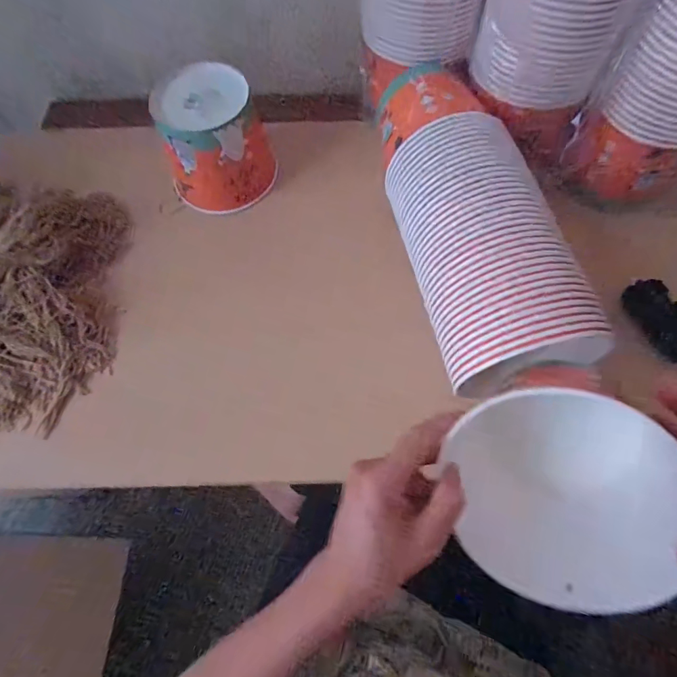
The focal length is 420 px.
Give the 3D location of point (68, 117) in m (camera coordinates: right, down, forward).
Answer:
(-0.497, -0.406, 0.781)

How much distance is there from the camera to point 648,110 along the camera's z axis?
48.6 cm

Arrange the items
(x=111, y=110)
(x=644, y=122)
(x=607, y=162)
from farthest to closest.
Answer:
(x=111, y=110), (x=607, y=162), (x=644, y=122)

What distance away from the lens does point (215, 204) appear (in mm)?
608

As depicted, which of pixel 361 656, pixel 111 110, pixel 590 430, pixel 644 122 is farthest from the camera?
pixel 111 110

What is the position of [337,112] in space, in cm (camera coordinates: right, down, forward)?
(-0.2, -39.8, 74.8)

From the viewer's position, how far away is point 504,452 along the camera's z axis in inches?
18.40

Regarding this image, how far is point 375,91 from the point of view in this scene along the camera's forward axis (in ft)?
2.10

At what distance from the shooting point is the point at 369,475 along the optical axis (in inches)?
12.27

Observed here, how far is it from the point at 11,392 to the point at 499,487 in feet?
1.94

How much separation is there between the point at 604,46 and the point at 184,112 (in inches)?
20.08

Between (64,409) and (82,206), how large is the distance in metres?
0.30

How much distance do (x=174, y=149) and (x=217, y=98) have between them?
0.292 feet

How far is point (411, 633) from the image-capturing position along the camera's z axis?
39.1cm

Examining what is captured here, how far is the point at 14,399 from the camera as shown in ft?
1.74

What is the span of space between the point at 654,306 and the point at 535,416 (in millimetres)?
224

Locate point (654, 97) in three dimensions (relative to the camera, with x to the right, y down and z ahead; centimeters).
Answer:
(35.4, -27.0, 47.5)

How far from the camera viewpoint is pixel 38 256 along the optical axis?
0.56 m

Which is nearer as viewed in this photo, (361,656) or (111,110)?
(361,656)

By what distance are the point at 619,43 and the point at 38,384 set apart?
787 mm

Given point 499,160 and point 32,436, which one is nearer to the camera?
point 499,160

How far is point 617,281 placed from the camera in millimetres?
578

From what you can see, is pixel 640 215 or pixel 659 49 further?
pixel 640 215
